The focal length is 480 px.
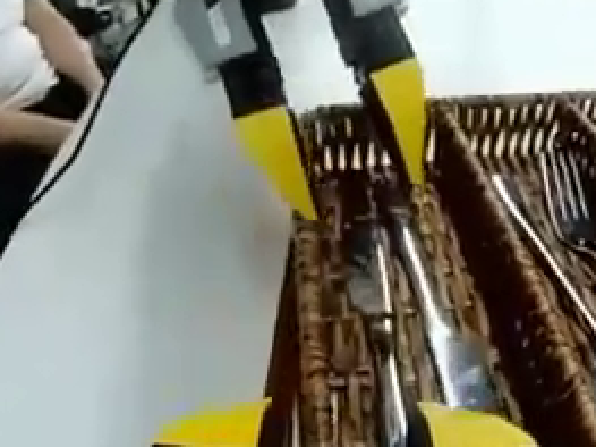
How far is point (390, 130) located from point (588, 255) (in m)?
0.134

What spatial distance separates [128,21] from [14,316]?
3122 mm

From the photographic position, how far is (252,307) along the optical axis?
235 millimetres

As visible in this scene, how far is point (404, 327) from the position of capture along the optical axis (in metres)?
0.207

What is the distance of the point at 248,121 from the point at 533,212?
171 mm

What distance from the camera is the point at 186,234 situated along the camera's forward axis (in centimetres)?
28.0

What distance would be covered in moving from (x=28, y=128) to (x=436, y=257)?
28.52 inches

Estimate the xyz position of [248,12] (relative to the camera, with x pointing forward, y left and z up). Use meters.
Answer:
(0.174, 0.020, 0.082)

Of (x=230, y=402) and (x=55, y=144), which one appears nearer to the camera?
(x=230, y=402)

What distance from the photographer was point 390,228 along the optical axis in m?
0.255

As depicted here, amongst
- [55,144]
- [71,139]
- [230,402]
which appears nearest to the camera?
[230,402]

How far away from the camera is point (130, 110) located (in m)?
0.416

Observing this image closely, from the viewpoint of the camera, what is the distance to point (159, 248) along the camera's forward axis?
0.273 meters

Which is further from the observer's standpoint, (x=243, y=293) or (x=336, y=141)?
(x=336, y=141)

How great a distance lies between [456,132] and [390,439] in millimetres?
158

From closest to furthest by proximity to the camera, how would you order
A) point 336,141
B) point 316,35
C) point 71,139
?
point 336,141 → point 71,139 → point 316,35

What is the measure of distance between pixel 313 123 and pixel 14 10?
85.7 cm

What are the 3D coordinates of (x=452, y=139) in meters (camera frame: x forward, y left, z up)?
(0.244, -0.082, 0.045)

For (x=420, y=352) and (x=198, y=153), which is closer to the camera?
(x=420, y=352)

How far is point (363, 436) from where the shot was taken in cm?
17.1

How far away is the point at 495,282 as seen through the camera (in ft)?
0.672

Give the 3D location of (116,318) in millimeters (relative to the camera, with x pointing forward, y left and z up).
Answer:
(233, 94, -50)

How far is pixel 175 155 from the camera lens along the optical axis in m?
0.347
